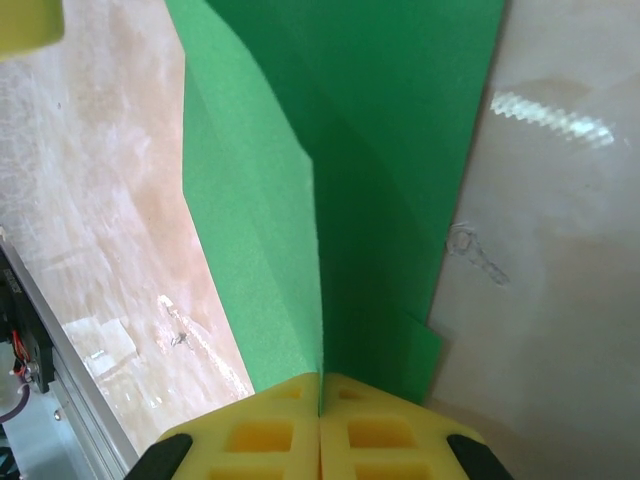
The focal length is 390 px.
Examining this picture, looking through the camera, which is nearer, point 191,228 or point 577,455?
point 577,455

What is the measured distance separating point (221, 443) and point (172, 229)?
0.10m

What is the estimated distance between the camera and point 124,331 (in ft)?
0.68

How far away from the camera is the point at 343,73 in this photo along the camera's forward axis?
0.274 ft

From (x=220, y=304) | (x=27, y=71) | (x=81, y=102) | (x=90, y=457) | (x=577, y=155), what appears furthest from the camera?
(x=90, y=457)

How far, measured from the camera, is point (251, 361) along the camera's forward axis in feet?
0.42

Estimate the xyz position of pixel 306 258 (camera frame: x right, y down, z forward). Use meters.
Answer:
(-0.004, 0.004, 0.103)

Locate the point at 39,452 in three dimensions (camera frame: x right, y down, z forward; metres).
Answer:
(-0.350, 0.259, 0.484)

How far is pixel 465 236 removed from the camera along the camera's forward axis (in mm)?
75

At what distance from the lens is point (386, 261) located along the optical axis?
0.285 ft

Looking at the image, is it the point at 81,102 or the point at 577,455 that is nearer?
the point at 577,455

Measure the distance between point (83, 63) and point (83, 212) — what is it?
79mm

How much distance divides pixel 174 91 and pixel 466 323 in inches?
4.59

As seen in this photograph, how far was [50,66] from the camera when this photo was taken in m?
0.21

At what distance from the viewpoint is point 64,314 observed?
288 millimetres

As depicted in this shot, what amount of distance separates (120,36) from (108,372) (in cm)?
19.3

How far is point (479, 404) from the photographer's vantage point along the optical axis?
0.08m

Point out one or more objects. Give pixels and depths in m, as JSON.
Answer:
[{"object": "rail", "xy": [84, 411], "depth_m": 0.304}, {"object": "paper plane", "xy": [380, 150], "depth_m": 0.082}]
